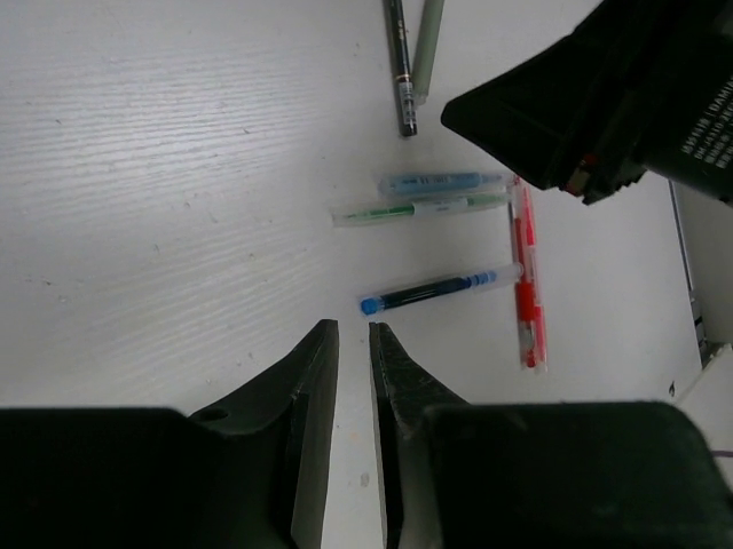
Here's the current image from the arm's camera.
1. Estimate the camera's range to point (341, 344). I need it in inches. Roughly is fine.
about 10 inches
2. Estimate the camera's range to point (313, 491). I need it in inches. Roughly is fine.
about 4 inches
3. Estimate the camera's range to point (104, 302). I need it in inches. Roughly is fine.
about 8 inches
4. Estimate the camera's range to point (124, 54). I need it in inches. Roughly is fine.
about 8 inches
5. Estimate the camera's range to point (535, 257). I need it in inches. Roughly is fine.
about 14 inches
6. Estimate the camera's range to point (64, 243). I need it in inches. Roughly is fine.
about 7 inches
